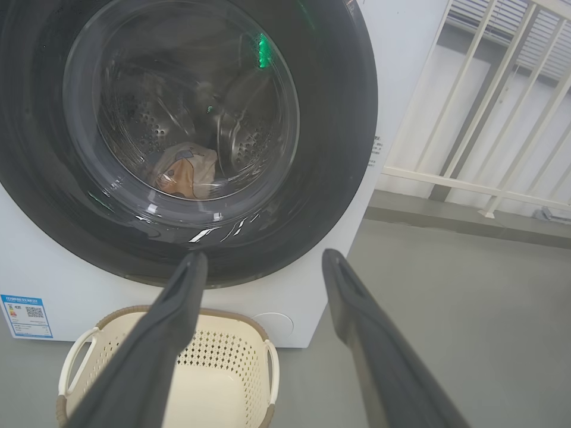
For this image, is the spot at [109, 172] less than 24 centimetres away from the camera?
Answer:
No
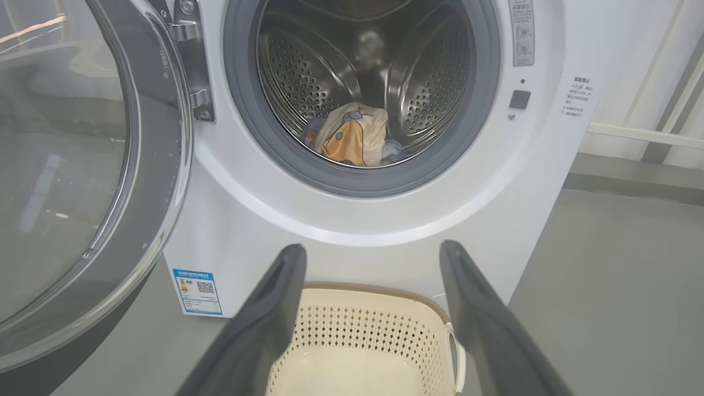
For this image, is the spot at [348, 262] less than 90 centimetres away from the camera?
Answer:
Yes
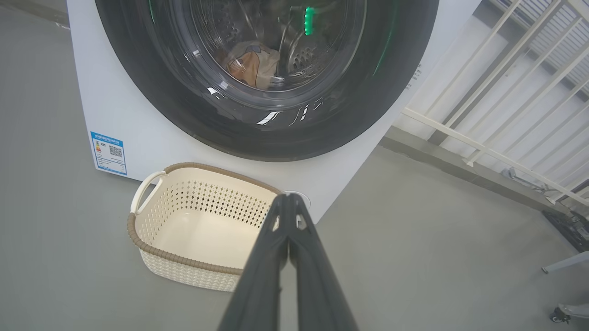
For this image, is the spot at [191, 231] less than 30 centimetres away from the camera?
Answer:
No
